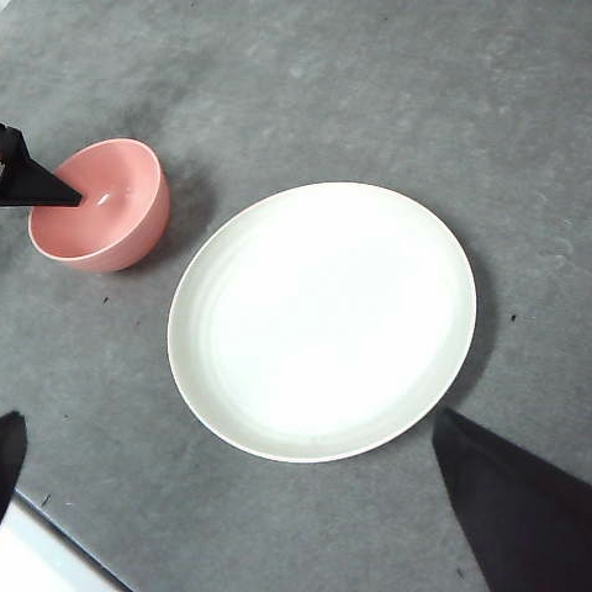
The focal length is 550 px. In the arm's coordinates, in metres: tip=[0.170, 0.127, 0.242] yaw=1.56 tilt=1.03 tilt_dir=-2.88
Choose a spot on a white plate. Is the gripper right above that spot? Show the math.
White plate: pixel (322, 321)
Spot straight below the gripper: (397, 573)
Gap right in the image ≈ -0.023 m
Gap up in the image ≈ 0.154 m
Image right, in the arm's axes = (cos(yaw), sin(yaw)) = (cos(1.56), sin(1.56)) = (0.011, 1.000)
Image up, in the arm's axes = (-sin(yaw), cos(yaw)) = (-1.000, 0.011)
Move = gap right × image right + gap up × image up = -0.023 × (0.011, 1.000) + 0.154 × (-1.000, 0.011) = (-0.154, -0.021) m
Goal = tip + move = (0.170, 0.127) + (-0.154, -0.021) = (0.016, 0.106) m
Length of the move = √((-0.154)² + (-0.021)²) = 0.155 m
Lined up (within 0.02 m)? 0.155 ≥ 0.02, so no
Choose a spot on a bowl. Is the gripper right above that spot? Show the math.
Bowl: pixel (125, 239)
Spot straight below the gripper: (397, 573)
Gap right in the image ≈ -0.152 m
Gap up in the image ≈ 0.221 m
Image right, in the arm's axes = (cos(yaw), sin(yaw)) = (cos(1.56), sin(1.56)) = (0.011, 1.000)
Image up, in the arm's axes = (-sin(yaw), cos(yaw)) = (-1.000, 0.011)
Move = gap right × image right + gap up × image up = -0.152 × (0.011, 1.000) + 0.221 × (-1.000, 0.011) = (-0.223, -0.150) m
Goal = tip + move = (0.170, 0.127) + (-0.223, -0.150) = (-0.053, -0.023) m
Length of the move = √((-0.223)² + (-0.150)²) = 0.269 m
Lined up (within 0.02 m)? 0.269 ≥ 0.02, so no
